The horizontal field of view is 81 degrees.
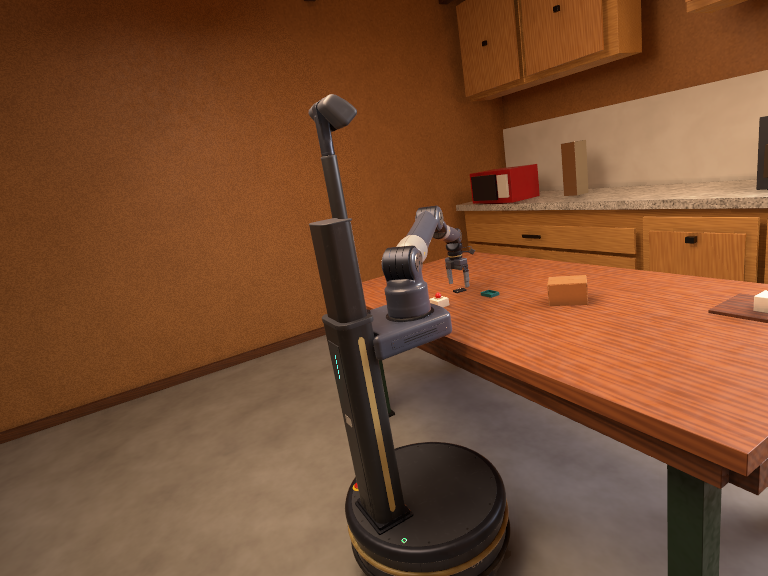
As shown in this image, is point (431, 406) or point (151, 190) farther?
point (151, 190)

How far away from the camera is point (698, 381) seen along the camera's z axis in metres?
1.075

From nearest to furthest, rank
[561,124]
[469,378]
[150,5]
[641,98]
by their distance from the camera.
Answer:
[469,378] → [150,5] → [641,98] → [561,124]

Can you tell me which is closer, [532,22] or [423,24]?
[532,22]

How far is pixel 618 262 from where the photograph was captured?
3.228 metres

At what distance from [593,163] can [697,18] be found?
1.208 m

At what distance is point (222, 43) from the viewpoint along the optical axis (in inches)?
136.98

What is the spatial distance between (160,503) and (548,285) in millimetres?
2091

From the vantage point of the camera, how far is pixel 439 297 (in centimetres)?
193.9

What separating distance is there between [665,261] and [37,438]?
173.81 inches

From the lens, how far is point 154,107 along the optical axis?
331.9 cm

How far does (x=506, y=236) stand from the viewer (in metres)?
4.137

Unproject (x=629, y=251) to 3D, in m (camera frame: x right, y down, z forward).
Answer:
(1.717, -0.255, 3.134)

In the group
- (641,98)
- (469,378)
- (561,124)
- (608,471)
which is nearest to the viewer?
(608,471)

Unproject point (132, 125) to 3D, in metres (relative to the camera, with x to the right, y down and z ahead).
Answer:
(-1.834, -1.185, 3.268)

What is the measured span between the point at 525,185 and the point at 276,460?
10.065 feet

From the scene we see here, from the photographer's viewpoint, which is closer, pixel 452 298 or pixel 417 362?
pixel 452 298

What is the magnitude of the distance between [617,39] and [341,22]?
7.307 ft

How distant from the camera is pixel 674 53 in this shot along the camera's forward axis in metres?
3.361

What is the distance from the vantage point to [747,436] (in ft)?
2.846

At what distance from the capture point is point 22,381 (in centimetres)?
316.5

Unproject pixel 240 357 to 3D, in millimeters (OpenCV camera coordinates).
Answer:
(-1232, 597, 3847)

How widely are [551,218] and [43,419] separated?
13.699ft
